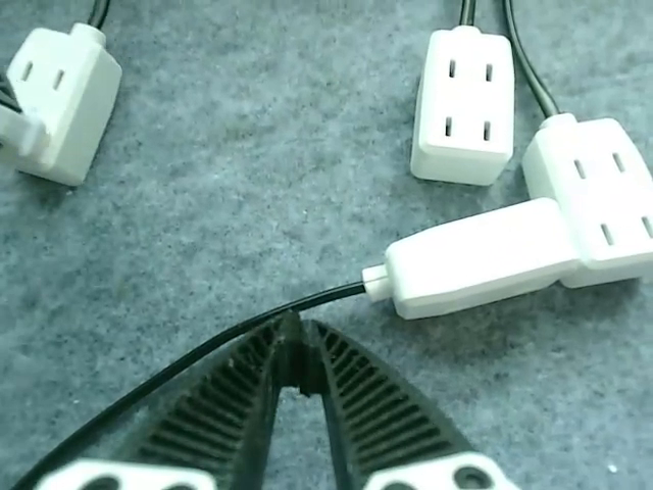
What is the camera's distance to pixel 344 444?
0.274ft

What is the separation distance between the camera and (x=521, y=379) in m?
0.138

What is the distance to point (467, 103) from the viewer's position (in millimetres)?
147

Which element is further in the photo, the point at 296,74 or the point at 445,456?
the point at 296,74

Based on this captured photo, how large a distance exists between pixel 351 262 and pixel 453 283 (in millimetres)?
40

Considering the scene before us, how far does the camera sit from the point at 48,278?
0.509 feet

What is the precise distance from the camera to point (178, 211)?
161 millimetres

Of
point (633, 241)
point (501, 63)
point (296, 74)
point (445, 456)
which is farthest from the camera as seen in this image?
point (296, 74)

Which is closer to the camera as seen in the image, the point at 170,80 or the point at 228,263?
the point at 228,263

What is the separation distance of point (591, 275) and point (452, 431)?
73 mm

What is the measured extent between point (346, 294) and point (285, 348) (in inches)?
1.30

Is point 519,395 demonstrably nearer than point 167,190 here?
Yes

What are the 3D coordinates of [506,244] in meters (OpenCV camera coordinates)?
(0.046, 0.000, 0.124)

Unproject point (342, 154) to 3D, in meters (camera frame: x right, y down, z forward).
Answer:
(0.002, -0.033, 0.165)

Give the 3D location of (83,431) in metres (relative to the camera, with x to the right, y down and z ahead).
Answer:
(-0.075, 0.055, 0.137)

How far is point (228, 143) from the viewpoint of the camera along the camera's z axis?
16.8cm

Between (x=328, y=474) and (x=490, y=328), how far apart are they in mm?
65

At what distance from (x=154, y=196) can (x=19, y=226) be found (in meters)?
0.048

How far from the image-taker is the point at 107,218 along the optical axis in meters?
0.161

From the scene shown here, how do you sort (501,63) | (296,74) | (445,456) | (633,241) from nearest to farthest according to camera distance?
(445,456) < (633,241) < (501,63) < (296,74)

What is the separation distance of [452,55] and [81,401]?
0.162 metres

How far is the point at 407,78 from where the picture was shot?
0.571 ft

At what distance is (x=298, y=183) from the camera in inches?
6.38
